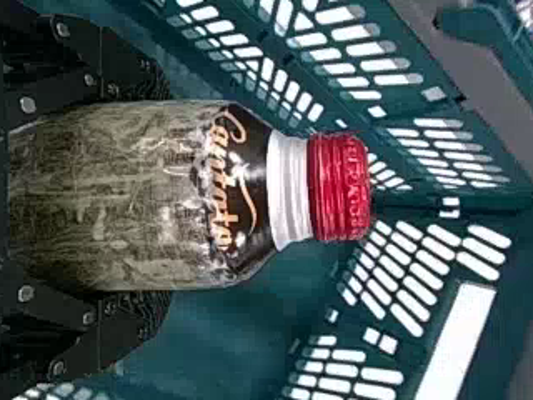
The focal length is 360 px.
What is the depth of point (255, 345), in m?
0.371
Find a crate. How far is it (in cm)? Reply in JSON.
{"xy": [443, 310], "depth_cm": 28.0}
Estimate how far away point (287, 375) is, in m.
0.373
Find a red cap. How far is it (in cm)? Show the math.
Position in the image: (337, 160)
Opposite edges: (338, 134), (338, 239)
Size in pixels = 239 - 134 = 105 px
Actual size ≈ 3.9 cm
Distance = focal length * actual size / size in pixels = 360 * 3.9 / 105 = 13.4 cm
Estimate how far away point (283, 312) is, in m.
0.386
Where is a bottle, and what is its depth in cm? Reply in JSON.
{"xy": [155, 217], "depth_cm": 11.8}
